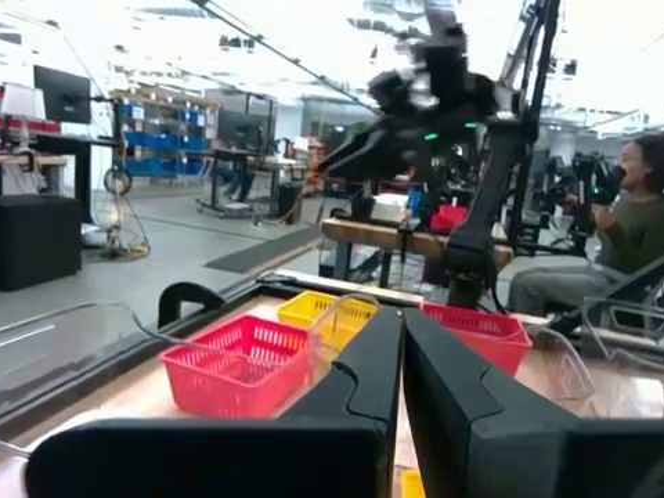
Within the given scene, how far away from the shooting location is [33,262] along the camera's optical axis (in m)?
3.209

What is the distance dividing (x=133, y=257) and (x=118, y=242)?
0.331 m

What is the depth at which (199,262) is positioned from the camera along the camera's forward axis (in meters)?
4.273

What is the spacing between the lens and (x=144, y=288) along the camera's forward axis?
11.375ft

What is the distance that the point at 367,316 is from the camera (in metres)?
0.667

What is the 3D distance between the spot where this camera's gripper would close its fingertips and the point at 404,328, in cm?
1.7

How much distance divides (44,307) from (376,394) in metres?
3.393

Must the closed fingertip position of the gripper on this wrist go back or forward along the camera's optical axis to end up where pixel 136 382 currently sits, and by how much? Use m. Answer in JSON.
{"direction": "forward", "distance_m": 0.405}

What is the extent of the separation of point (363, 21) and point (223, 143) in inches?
91.14

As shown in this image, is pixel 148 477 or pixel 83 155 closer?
pixel 148 477

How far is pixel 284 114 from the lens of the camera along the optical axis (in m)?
5.943

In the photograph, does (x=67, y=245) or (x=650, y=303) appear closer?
(x=650, y=303)

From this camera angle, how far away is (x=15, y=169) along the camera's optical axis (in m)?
3.665

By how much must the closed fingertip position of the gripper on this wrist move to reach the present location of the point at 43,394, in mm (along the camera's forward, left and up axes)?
(336, 293, -120)

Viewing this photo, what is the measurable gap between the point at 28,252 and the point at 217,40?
371.1 cm

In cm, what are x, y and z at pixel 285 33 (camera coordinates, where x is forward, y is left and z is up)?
(559.9, 56.2, 265.9)

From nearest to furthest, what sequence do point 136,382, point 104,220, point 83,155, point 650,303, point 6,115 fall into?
1. point 136,382
2. point 650,303
3. point 6,115
4. point 83,155
5. point 104,220

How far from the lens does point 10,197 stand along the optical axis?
127.94 inches

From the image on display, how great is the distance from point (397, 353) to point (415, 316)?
0.022 m

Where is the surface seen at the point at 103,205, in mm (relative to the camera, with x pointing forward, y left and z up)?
(5078, 2489, 475)

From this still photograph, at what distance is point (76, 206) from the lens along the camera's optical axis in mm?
3484

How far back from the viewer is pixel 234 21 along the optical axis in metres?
5.580

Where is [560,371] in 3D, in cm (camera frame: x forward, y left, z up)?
(64.0, -34.2, -18.3)

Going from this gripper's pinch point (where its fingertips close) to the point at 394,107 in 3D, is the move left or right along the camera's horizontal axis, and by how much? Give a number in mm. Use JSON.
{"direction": "right", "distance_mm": 58}

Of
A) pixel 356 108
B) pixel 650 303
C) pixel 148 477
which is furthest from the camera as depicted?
pixel 356 108

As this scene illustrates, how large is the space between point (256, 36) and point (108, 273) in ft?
11.406

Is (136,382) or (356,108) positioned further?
(356,108)
